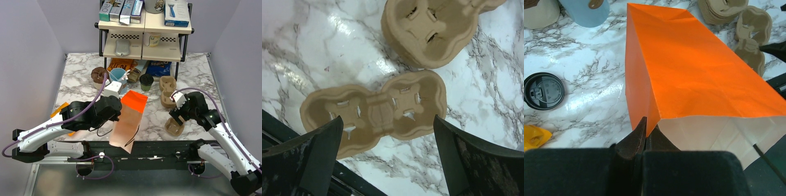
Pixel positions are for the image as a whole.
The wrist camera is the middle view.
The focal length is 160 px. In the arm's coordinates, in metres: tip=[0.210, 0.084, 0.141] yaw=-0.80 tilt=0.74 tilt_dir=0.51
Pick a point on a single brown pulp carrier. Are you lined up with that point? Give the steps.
Single brown pulp carrier: at (376, 110)
Where the gripper would land if lowered vertically: (376, 103)
Gap right in the image: about -0.001 m
Gap up in the image: about -0.011 m
Image right, in the arm's axes = (cos(yaw), sin(yaw)) = (cos(-0.80), sin(-0.80)) = (0.697, -0.717)
Image up, in the arm's axes = (-sin(yaw), cos(yaw)) = (0.717, 0.697)
Move = gap right * image right + gap up * image up = -0.001 * (0.697, -0.717) + (-0.011) * (0.717, 0.697) = (-0.009, -0.007) m
Target = tip + move = (0.210, 0.084) + (-0.009, -0.007) = (0.201, 0.077) m
Length of the move = sqrt((-0.009)^2 + (-0.007)^2) = 0.011 m
Lined up (within 0.02 m)? 0.011 < 0.02, so yes
